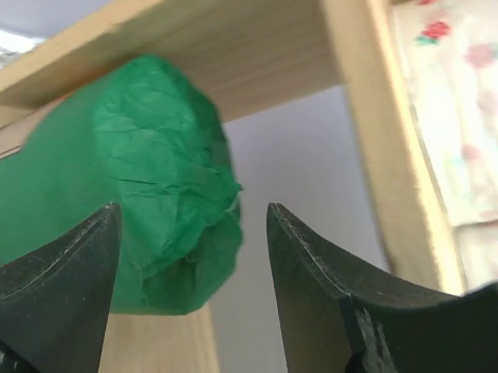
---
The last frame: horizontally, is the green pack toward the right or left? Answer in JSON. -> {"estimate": "left"}
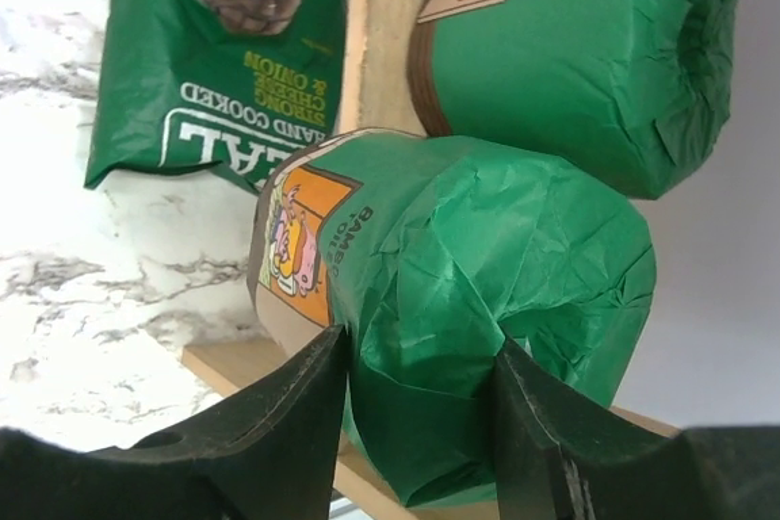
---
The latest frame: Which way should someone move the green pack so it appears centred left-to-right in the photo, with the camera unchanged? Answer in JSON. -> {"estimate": "left"}
